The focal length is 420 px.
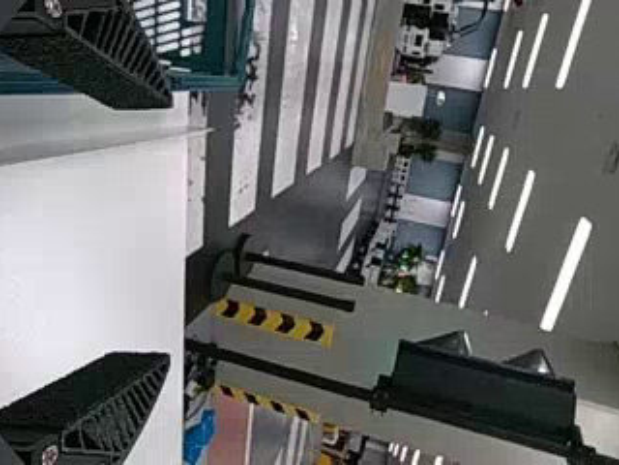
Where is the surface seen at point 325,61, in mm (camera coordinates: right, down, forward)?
(160, -1627, 3961)

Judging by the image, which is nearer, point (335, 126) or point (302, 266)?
point (302, 266)

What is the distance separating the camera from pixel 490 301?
6668 mm

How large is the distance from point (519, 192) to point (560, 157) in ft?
5.137

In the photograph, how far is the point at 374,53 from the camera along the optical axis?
20.861 feet

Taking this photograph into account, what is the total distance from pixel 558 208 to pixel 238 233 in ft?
12.177

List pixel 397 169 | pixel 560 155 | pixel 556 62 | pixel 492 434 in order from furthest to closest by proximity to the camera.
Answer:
pixel 397 169 > pixel 556 62 > pixel 560 155 > pixel 492 434

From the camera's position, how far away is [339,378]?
2.636 m

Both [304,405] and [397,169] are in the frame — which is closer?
[304,405]

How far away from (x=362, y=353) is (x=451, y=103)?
13.136 metres

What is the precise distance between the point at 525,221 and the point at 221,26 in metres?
6.217

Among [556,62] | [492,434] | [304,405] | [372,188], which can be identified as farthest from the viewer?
[372,188]

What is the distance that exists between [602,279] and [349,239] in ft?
16.944

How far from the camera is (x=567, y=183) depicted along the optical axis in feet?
14.752

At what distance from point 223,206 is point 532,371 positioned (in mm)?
1845

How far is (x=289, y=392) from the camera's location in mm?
2774

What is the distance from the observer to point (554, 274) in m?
4.289

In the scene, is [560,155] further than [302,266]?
Yes

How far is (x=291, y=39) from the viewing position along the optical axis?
302.3cm

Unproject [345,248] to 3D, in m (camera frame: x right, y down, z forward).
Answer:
(0.682, 0.308, 7.890)

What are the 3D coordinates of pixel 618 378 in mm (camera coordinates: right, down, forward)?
(1882, 893, 2453)

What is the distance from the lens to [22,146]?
0.372 metres

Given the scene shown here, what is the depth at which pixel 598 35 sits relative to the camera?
14.859ft
